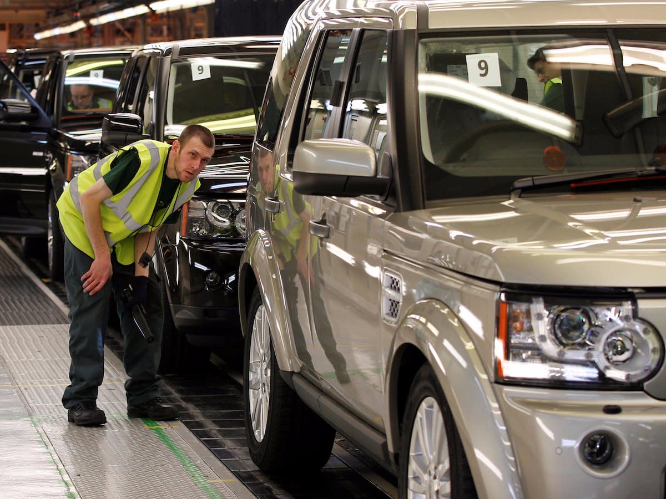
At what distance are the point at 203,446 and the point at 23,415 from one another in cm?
113

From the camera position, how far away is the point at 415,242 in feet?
11.7

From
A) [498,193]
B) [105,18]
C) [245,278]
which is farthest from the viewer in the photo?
[105,18]

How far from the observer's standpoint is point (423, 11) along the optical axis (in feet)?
13.4

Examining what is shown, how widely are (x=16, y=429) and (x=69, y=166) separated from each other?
4880 millimetres

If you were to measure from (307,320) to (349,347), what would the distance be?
61 centimetres

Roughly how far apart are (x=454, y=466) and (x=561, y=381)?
0.44 metres

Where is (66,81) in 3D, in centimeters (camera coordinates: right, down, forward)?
(-283, -178, 1262)

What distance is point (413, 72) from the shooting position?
13.2 feet

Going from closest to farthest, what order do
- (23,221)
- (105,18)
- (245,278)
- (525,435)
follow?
1. (525,435)
2. (245,278)
3. (23,221)
4. (105,18)

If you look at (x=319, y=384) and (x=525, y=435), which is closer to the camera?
(x=525, y=435)

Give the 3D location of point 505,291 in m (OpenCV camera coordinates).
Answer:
(0.44, 0.11, 3.03)

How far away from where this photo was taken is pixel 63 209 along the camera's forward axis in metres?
6.48

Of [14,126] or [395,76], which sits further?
[14,126]

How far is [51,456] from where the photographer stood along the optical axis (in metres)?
5.77

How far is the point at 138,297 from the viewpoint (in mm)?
6574

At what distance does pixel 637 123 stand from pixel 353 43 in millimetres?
1158

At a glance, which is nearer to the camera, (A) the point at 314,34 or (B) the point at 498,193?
(B) the point at 498,193

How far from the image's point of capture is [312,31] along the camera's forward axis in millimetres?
5266

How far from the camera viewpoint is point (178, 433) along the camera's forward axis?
20.8 feet

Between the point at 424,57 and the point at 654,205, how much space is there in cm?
99

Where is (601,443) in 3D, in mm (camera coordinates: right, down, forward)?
(652, 472, 2891)

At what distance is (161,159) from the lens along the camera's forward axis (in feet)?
20.6
